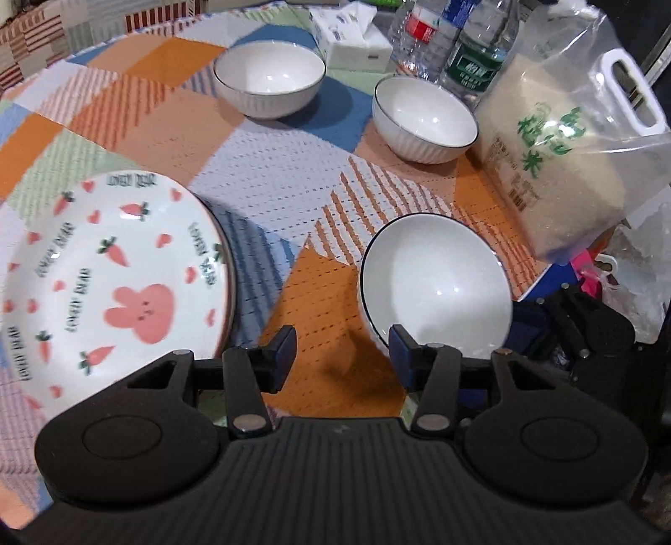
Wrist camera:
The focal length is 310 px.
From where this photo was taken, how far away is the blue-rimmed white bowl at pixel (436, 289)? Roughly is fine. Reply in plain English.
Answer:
Estimated at 24 centimetres.
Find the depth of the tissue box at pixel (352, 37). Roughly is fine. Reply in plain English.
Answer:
About 35 centimetres from the camera.
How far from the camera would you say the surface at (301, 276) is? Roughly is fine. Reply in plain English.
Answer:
Depth: 25 centimetres.
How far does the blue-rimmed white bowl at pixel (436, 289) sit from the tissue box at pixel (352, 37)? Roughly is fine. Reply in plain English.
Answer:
They're about 35 centimetres apart.
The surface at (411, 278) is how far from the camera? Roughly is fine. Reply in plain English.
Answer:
Looks like 24 centimetres.
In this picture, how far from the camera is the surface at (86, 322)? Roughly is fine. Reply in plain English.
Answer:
Estimated at 17 centimetres.
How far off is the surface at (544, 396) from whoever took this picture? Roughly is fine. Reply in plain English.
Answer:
Roughly 6 centimetres from the viewpoint.
